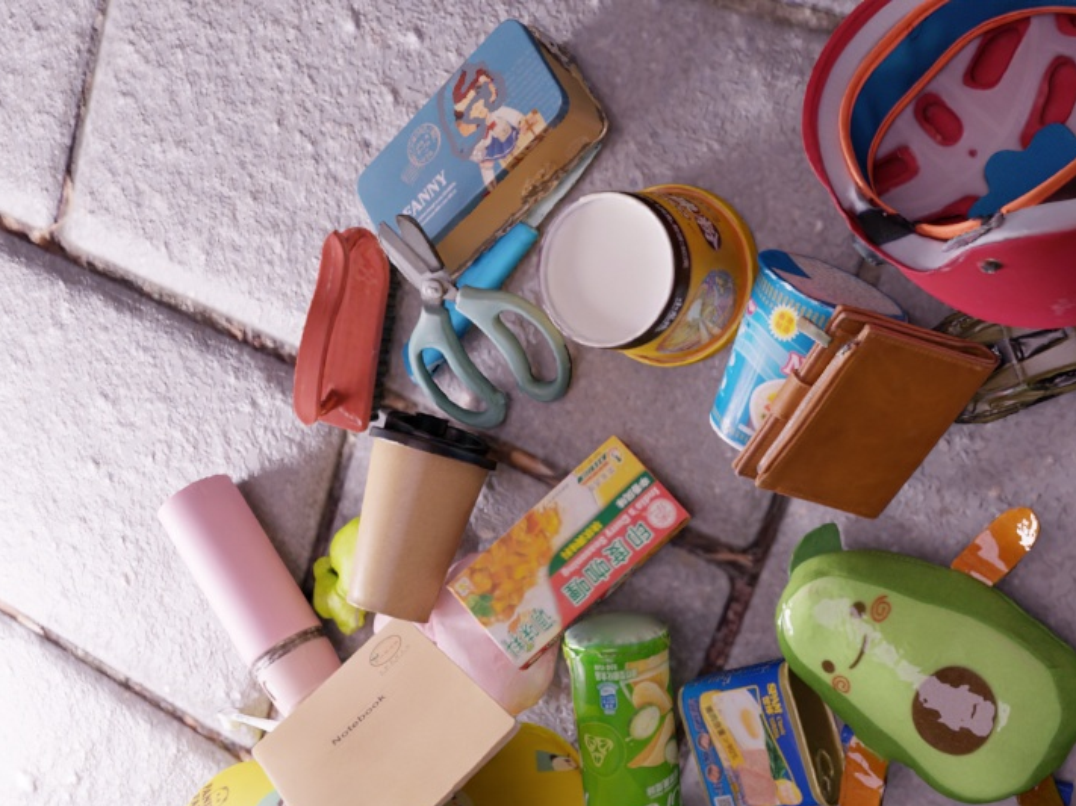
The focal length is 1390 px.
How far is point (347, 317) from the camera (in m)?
0.98
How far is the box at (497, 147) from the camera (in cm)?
94.1
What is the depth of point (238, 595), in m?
1.06
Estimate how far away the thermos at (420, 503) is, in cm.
98.1
